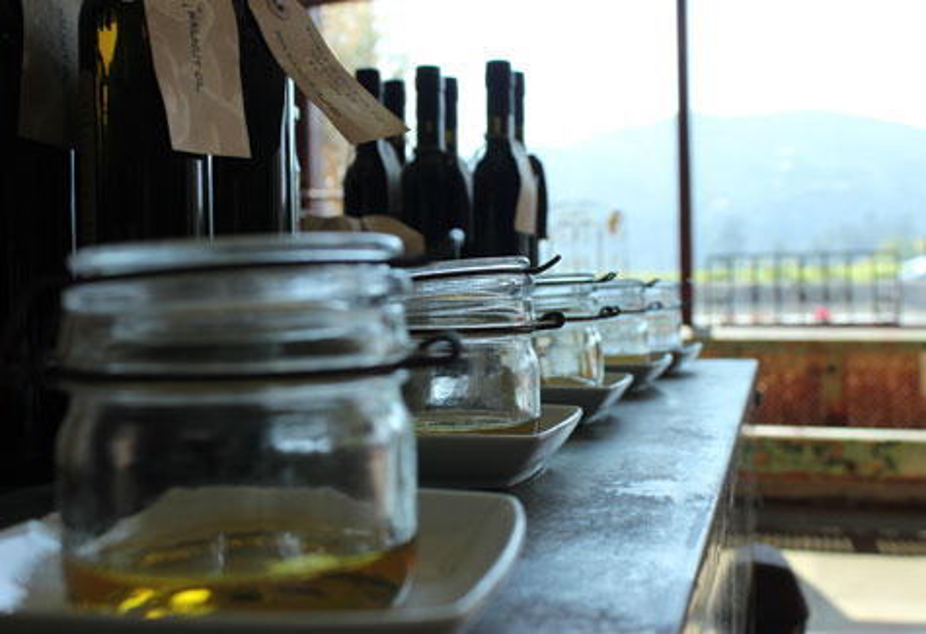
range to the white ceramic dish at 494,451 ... 800 mm
